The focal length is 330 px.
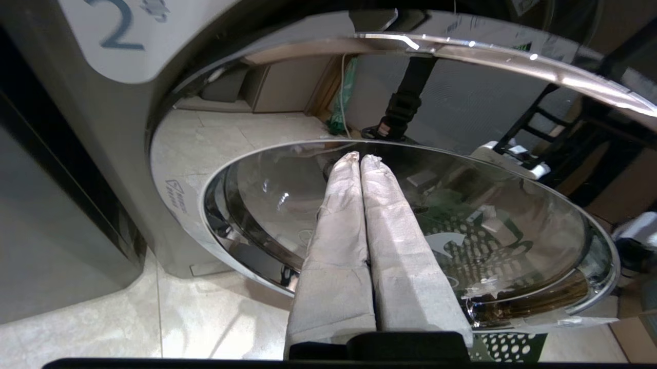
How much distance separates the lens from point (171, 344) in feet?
2.714

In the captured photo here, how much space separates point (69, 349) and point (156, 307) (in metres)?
0.197

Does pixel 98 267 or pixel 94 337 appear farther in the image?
pixel 94 337

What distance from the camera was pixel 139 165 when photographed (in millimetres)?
381

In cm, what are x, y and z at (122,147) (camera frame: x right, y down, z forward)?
(-21.4, -4.2, 34.5)

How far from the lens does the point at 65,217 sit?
478mm

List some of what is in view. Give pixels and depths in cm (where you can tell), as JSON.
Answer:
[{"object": "dark grey front-load washer", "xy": [82, 128]}, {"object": "green perforated plastic basket", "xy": [505, 348]}, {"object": "pale tiled floor", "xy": [216, 318], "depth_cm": 88.1}]

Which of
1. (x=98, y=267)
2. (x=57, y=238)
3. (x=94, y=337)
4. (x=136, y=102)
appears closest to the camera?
(x=136, y=102)

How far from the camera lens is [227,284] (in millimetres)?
914

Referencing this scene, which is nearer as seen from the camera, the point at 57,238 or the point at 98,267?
the point at 57,238

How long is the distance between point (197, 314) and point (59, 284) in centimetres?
34.4

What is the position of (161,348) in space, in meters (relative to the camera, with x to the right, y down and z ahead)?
(-0.412, 0.400, 0.817)

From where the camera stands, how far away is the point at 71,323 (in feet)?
2.622

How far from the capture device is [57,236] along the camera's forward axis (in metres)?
0.494

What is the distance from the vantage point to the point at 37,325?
741 millimetres

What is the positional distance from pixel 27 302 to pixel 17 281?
0.106 m

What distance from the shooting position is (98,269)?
658mm

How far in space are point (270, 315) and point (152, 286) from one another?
1.065 ft
